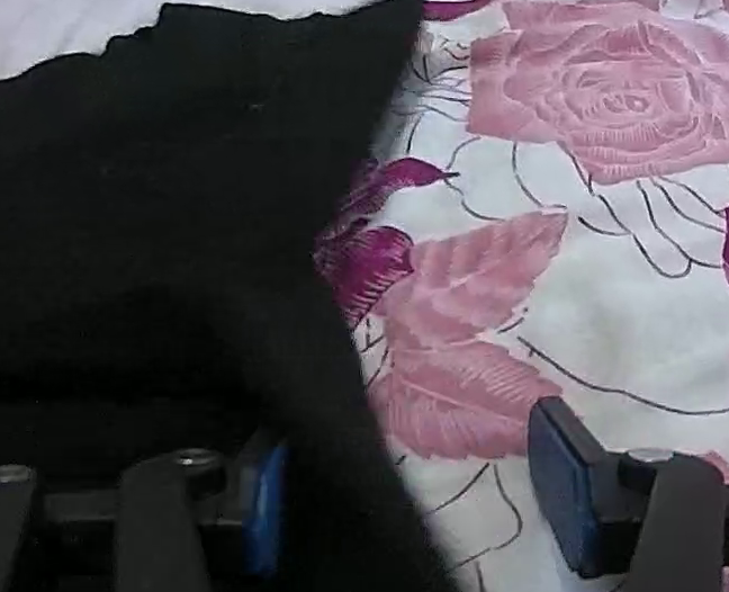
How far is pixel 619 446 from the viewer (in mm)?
148

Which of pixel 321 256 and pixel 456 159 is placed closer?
pixel 321 256

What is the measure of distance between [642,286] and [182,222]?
0.375ft

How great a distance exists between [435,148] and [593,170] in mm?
47

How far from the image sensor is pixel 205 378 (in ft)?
0.507

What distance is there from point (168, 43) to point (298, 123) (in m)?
0.099

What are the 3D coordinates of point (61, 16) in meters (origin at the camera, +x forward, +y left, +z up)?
(0.371, 0.148, 0.132)

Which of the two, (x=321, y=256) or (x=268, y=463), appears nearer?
(x=268, y=463)

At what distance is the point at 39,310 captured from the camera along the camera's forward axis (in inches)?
7.06

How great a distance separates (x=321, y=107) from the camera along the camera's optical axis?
0.246m

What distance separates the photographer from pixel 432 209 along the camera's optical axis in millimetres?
214

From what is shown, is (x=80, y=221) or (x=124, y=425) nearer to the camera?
(x=124, y=425)

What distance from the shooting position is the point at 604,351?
0.167m

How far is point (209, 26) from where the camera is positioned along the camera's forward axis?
31.5 cm

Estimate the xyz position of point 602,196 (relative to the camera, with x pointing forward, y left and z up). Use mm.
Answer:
(206, -60, 25)

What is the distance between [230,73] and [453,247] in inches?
4.84

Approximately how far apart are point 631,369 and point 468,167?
8.6cm

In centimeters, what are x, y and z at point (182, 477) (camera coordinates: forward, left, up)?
(9.6, 2.2, -2.2)

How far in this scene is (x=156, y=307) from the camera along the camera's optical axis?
0.173m

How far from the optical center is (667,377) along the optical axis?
159mm

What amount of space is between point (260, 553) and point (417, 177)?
148 mm

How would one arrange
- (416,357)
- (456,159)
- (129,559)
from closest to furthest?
(129,559), (416,357), (456,159)

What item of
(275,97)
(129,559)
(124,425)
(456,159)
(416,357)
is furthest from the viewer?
(275,97)
